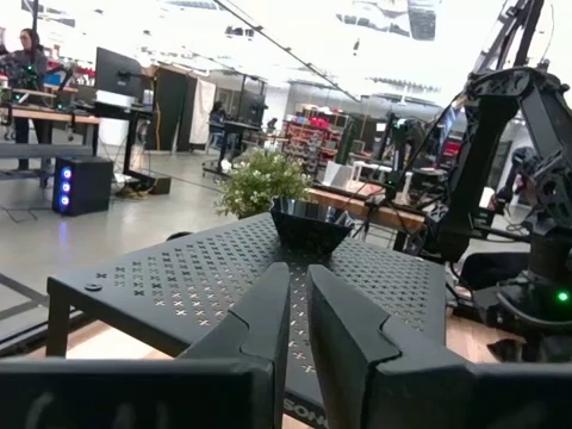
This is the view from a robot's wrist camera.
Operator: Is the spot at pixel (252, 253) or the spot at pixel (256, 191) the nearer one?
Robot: That's the spot at pixel (252, 253).
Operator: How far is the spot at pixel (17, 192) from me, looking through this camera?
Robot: It's about 11.9 feet away.
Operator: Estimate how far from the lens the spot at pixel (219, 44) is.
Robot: It's about 16.9 feet away.
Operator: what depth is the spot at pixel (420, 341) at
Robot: Its depth is about 0.2 feet.
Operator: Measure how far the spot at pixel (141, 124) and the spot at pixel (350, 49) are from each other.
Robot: Around 9.3 feet.
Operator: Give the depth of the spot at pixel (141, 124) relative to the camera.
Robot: That's 15.9 feet.
